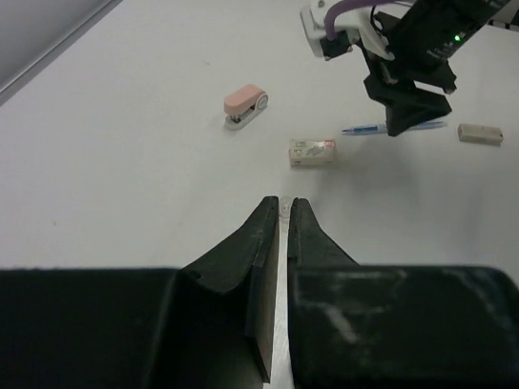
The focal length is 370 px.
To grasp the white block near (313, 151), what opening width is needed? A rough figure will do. Something like 32 millimetres.
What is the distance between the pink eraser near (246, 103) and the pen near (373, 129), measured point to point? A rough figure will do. Close to 167 millimetres.
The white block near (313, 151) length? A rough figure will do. around 56 millimetres
